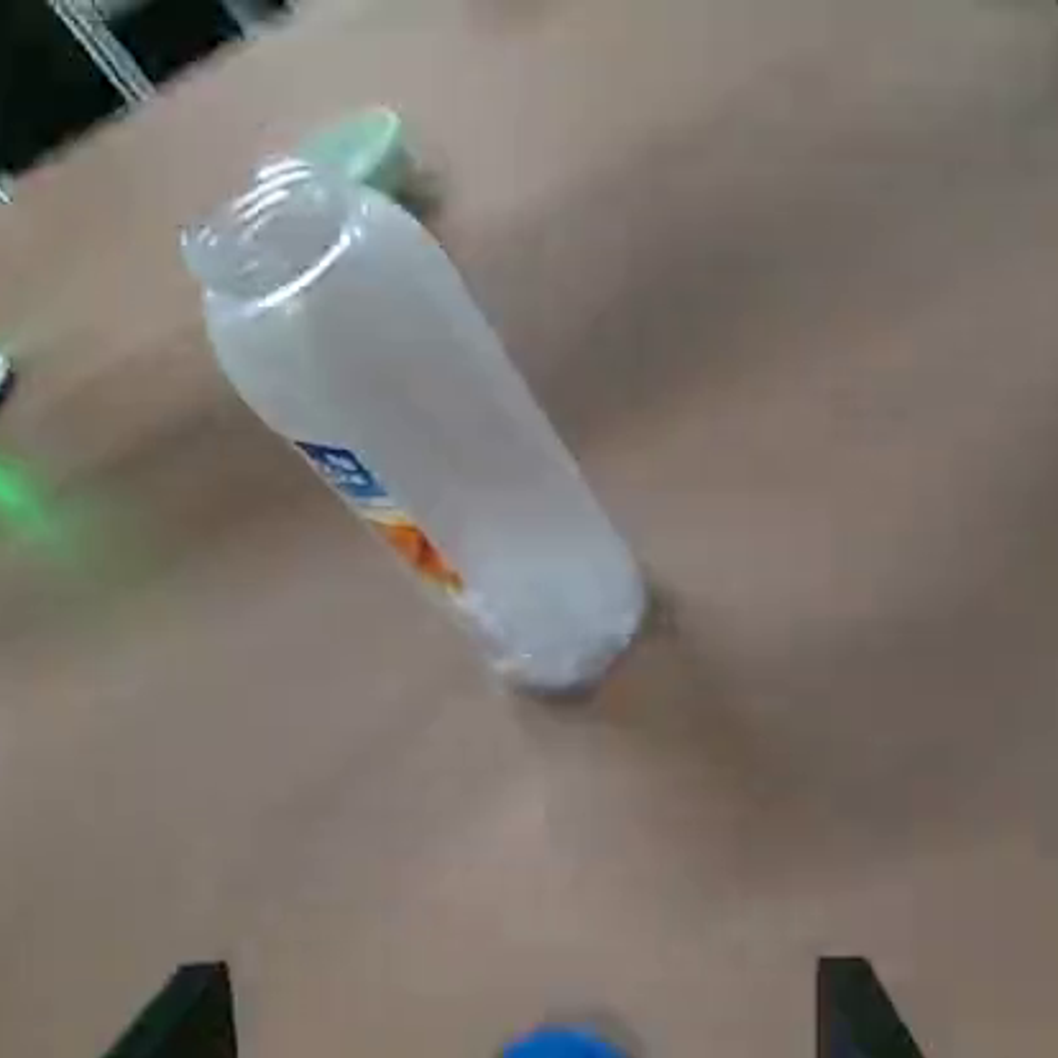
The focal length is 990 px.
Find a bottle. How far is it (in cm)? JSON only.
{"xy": [348, 333], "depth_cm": 32.7}
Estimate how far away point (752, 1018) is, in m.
0.346
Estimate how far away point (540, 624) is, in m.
0.437
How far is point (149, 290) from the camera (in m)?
0.945
